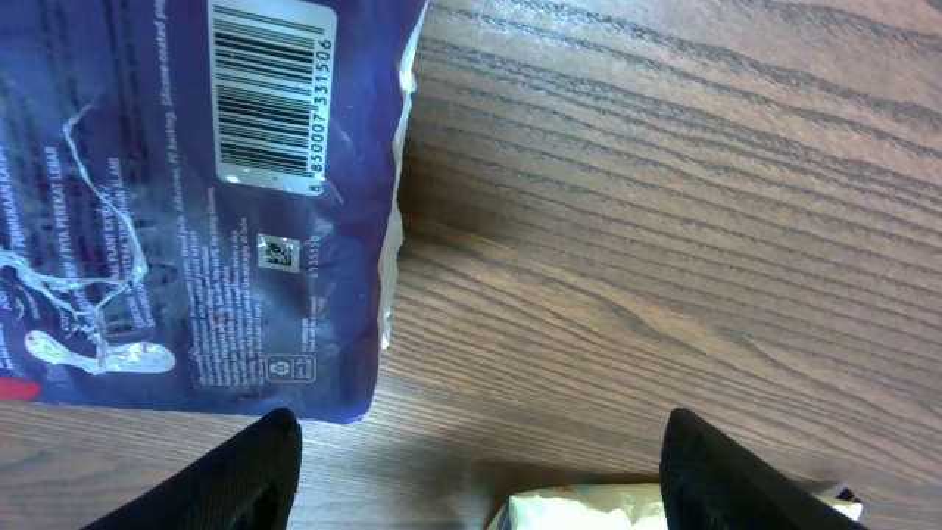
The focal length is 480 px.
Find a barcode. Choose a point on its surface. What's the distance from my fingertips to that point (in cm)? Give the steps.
Where the fingertips would meet: pixel (468, 435), depth ≈ 9.5 cm
Barcode: pixel (270, 36), depth ≈ 7.4 cm
Ahead = object depth − fingertip depth = 7.4 − 9.5 = -2.1 cm
Right of the fingertips ≈ -3.0 cm
Down from the fingertips ≈ -6.9 cm
Total distance = √(ahead² + right² + down²) = √((-2.1)² + (-3.0)² + (-6.9)²) = 7.8 cm
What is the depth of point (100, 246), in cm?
8.7
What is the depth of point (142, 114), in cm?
7.7
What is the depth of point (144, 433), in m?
0.201
